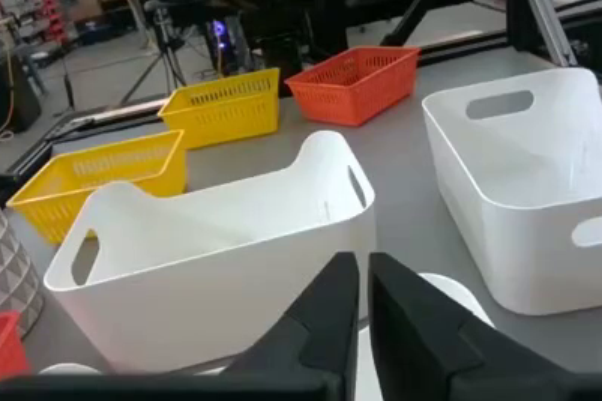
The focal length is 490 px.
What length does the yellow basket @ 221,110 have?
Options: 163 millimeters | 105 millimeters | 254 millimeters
163 millimeters
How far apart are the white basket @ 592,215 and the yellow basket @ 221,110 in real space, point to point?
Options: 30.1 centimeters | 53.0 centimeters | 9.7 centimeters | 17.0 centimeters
53.0 centimeters
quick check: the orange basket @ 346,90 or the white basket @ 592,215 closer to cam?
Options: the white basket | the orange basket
the white basket
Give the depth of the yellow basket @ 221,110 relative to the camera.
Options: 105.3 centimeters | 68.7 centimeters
68.7 centimeters
